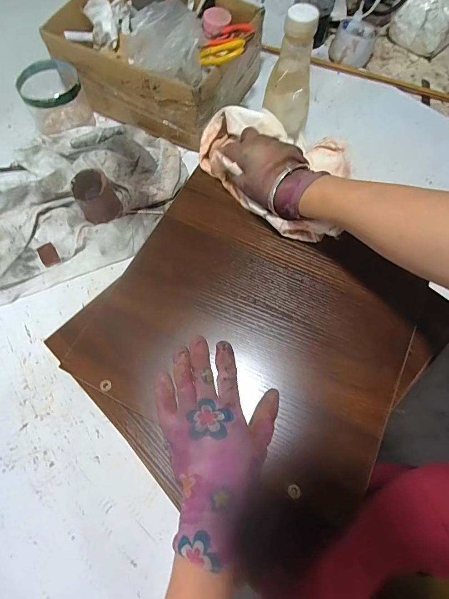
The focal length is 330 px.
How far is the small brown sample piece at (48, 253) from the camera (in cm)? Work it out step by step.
Edges: (43, 245), (53, 266)
Physical size ≈ 3.7 cm
Size in the image = √((53 - 43)² + (266 - 245)²) = 23 px
Distance from the camera = focal length × physical size / size in the image = 330 × 3.7 / 23 = 53.1 cm
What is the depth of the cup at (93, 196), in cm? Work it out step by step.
Edges: (82, 170), (108, 222)
Physical size ≈ 9.1 cm
Size in the image = √((108 - 82)² + (222 - 170)²) = 58 px
Distance from the camera = focal length × physical size / size in the image = 330 × 9.1 / 58 = 51.8 cm
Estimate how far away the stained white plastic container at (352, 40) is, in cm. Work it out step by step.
Edges: (361, 20), (348, 66)
Physical size ≈ 10.2 cm
Size in the image = √((361 - 348)² + (66 - 20)²) = 48 px
Distance from the camera = focal length × physical size / size in the image = 330 × 10.2 / 48 = 70.1 cm
